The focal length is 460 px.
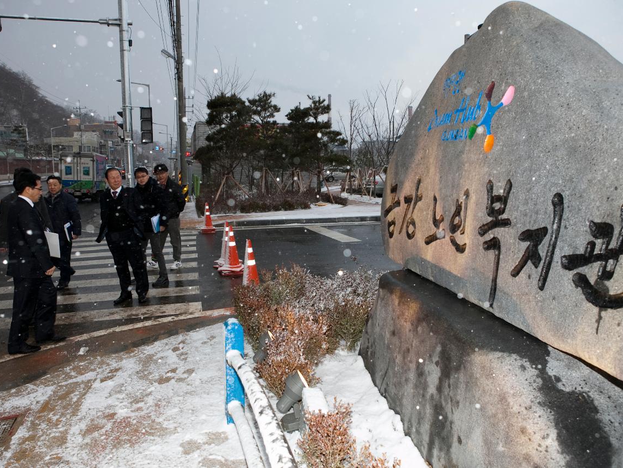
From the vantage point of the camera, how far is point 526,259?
2283 mm

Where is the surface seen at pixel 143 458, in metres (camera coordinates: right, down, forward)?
(-1.09, 1.46, 2.98)

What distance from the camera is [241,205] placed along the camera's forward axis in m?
18.5

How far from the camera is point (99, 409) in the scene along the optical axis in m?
3.64

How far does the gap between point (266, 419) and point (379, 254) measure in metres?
7.96

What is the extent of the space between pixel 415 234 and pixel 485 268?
977 mm

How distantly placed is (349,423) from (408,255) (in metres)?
1.49

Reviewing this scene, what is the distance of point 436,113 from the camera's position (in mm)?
3476

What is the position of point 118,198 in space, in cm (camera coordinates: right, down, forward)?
(-263, -49, 625)

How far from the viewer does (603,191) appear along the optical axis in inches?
74.3

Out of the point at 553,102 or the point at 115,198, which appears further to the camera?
the point at 115,198

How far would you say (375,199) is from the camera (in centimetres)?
2631

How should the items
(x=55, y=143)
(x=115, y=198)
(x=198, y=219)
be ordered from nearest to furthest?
(x=115, y=198) < (x=198, y=219) < (x=55, y=143)

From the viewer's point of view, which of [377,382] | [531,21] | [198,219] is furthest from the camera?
[198,219]

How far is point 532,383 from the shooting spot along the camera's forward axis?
2.15 meters

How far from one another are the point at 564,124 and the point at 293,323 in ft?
8.46

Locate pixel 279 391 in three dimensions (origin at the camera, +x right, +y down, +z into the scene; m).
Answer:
(-0.25, 1.22, 3.53)

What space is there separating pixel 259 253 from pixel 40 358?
5.72 metres

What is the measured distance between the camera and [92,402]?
374 cm

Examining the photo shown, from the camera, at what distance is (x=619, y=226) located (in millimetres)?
1805

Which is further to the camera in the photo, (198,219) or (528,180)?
(198,219)

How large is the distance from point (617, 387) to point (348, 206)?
1972cm

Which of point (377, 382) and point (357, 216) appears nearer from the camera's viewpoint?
point (377, 382)
